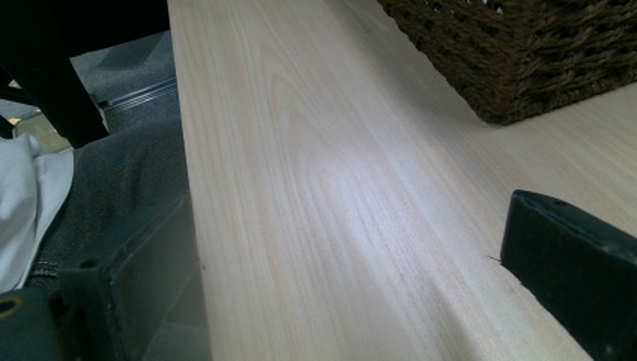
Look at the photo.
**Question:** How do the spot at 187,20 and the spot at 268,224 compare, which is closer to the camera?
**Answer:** The spot at 268,224 is nearer the lens.

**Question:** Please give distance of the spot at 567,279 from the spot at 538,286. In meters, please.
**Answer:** Estimated: 0.009 m.

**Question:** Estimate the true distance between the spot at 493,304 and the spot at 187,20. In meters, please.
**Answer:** Straight line: 0.320 m.

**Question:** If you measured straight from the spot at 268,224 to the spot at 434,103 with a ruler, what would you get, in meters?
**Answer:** Somewhere around 0.121 m.

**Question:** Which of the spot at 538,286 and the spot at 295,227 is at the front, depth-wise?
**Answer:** The spot at 538,286 is nearer the lens.

